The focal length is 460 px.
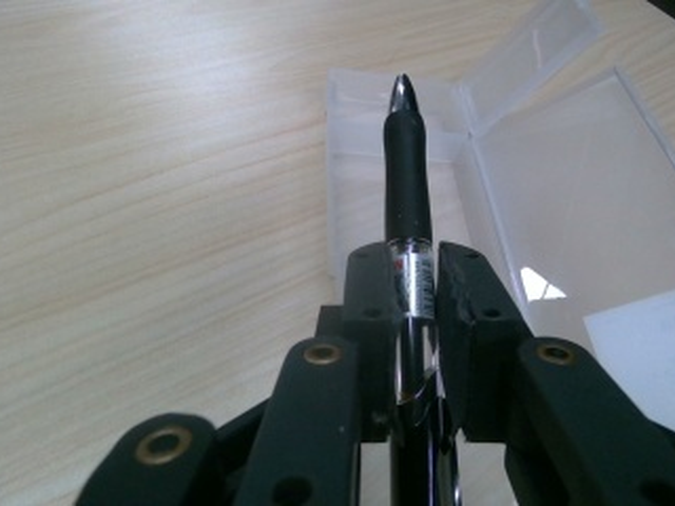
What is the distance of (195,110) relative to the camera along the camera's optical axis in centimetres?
23.8

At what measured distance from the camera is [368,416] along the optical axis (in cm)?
8.0

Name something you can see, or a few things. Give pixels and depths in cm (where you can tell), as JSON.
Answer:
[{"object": "open clear plastic pencil case", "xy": [595, 262]}, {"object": "black pen", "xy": [408, 190], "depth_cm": 11.2}]

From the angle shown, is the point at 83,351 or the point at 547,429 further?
the point at 83,351

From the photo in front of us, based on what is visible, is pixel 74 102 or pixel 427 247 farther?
pixel 74 102

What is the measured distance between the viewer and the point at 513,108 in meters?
0.211

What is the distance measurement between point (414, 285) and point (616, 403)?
45 mm

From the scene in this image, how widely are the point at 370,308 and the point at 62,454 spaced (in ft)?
0.401

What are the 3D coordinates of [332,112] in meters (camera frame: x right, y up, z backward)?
(-0.002, 0.072, -0.238)

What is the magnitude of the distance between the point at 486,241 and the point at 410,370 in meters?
0.132

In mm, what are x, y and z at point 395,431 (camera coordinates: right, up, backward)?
(11, -33, -83)

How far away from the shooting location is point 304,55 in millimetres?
278

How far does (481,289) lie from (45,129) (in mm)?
218

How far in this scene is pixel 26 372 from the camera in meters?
0.158

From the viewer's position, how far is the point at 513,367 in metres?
0.073

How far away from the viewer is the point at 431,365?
0.088 m

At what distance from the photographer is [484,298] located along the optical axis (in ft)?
0.269
